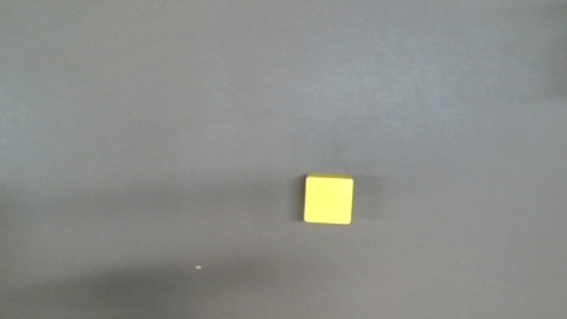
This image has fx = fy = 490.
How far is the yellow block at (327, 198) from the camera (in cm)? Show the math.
Actual span ≈ 5.4 cm
Endpoints: (303, 198), (354, 198)
Apparent span = 354 - 303 = 51 px
Distance = focal length · actual span / apparent span = 490 · 5.4 / 51 = 51.9 cm
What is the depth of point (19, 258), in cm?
58.8
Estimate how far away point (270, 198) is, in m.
0.57
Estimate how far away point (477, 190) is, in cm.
56.0
